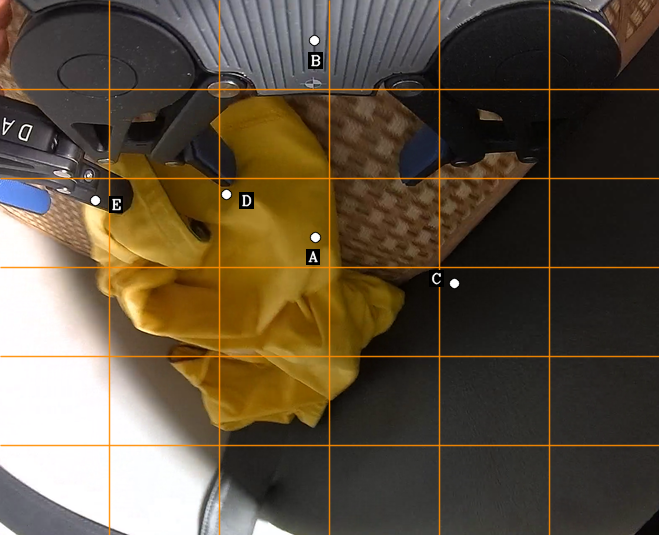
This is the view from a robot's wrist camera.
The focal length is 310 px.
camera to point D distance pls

Approximately 15.3cm

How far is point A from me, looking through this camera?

Approximately 15.9cm

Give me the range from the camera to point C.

Approximately 21.1cm

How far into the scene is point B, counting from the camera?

Approximately 4.4cm

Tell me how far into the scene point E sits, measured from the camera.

Approximately 11.3cm

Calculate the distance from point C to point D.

Approximately 16.2cm

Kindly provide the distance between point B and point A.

Approximately 11.7cm

